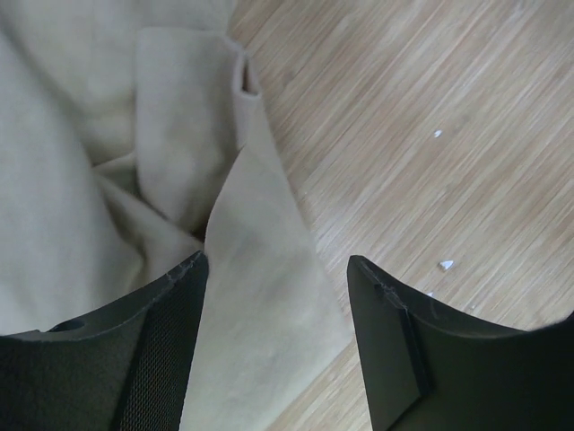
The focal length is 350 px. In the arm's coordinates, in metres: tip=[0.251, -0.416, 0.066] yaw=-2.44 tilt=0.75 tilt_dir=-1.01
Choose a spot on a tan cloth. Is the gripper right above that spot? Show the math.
Tan cloth: at (136, 138)
Going straight down, the gripper lands at: (270, 240)
Error right in the image ≈ -0.065 m
Error up in the image ≈ 0.053 m
Image right, in the arm's axes = (cos(yaw), sin(yaw)) = (cos(-2.44), sin(-2.44)) = (-0.764, -0.645)
Image up, in the arm's axes = (-sin(yaw), cos(yaw)) = (0.645, -0.764)
Move = error right × image right + error up × image up = -0.065 × (-0.764, -0.645) + 0.053 × (0.645, -0.764) = (0.084, 0.001) m
Target = tip + move = (0.251, -0.416) + (0.084, 0.001) = (0.335, -0.415) m
Length of the move = √(0.084² + 0.001²) = 0.084 m
Lined up (within 0.02 m)? 0.084 ≥ 0.02, so no
